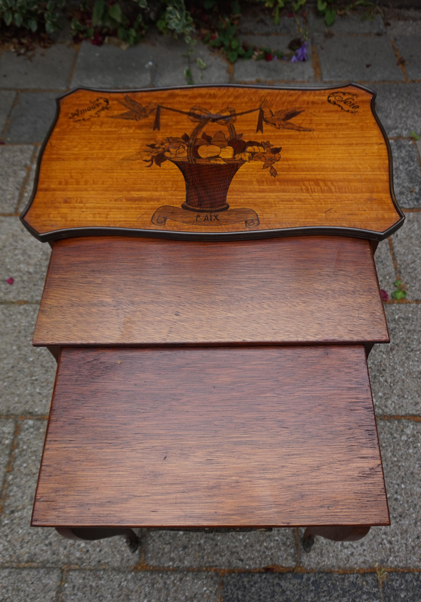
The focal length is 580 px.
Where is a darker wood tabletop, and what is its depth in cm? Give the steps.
Position in the image: (212, 439)
Endpoints: (46, 441), (376, 436)
Size in the image = sqrt((376 - 46)**2 + (441 - 436)**2) = 330 px
Physical size ~ 40.6 cm
Depth = focal length * physical size / size in the image = 580 * 40.6 / 330 = 71.4 cm
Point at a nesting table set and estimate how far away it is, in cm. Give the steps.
Position in the image: (212, 312)
Endpoints: (205, 528), (219, 88)
Size in the image = sqrt((219 - 205)**2 + (528 - 88)**2) = 440 px
Physical size ~ 59.6 cm
Depth = focal length * physical size / size in the image = 580 * 59.6 / 440 = 78.6 cm
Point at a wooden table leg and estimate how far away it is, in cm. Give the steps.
Position in the image: (100, 534)
Endpoints: (55, 530), (138, 538)
Size in the image = sqrt((138 - 55)**2 + (538 - 530)**2) = 83 px
Physical size ~ 11.2 cm
Depth = focal length * physical size / size in the image = 580 * 11.2 / 83 = 78.3 cm
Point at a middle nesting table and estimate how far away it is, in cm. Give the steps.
Position in the image: (211, 294)
Endpoints: (42, 294), (377, 291)
Size in the image = sqrt((377 - 42)**2 + (294 - 291)**2) = 335 px
Physical size ~ 45.7 cm
Depth = focal length * physical size / size in the image = 580 * 45.7 / 335 = 79.1 cm
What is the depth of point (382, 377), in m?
1.037
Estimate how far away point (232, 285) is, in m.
0.794
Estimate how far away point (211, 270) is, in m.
0.808
